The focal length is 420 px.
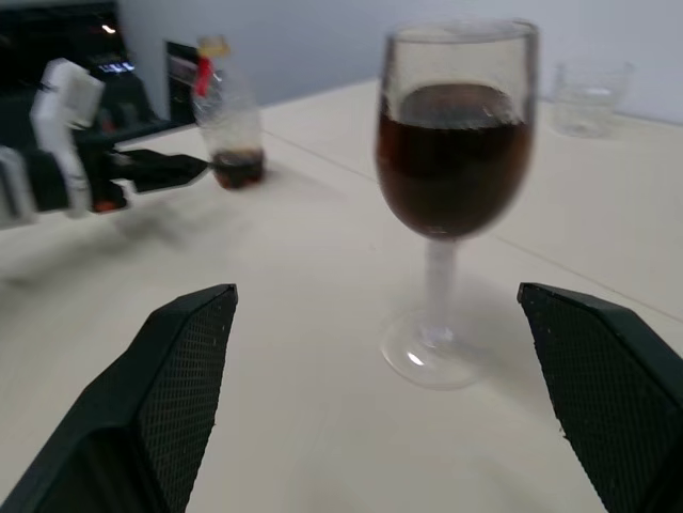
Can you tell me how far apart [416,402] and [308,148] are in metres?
0.399

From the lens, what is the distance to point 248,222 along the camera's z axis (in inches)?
16.10

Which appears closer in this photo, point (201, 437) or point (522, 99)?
point (201, 437)

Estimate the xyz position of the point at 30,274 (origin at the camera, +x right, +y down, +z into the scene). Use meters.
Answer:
(-0.264, 0.016, 0.356)

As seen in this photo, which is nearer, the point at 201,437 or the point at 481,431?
the point at 201,437

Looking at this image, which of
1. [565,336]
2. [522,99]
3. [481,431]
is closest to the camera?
[565,336]

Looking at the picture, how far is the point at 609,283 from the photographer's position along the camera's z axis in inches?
12.04

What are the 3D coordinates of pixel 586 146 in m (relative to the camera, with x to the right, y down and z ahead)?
(0.306, -0.133, 0.509)

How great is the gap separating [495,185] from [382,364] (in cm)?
13.5

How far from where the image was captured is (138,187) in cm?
37.0

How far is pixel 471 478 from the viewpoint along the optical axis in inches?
7.59

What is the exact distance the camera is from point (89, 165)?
337 mm

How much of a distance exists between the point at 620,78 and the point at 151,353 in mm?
631

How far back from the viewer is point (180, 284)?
332 millimetres

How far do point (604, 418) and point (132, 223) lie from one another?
0.431 m

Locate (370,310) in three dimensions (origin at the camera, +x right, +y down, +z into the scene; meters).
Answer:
(0.024, 0.038, 0.294)

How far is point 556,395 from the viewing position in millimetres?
87

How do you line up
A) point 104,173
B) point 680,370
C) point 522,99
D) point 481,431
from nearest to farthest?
point 680,370
point 522,99
point 481,431
point 104,173

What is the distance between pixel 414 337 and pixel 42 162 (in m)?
0.300

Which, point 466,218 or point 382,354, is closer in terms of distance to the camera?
point 466,218

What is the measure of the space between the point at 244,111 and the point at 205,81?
0.046 metres

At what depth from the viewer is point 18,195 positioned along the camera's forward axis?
30.2 centimetres

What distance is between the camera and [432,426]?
0.218 meters
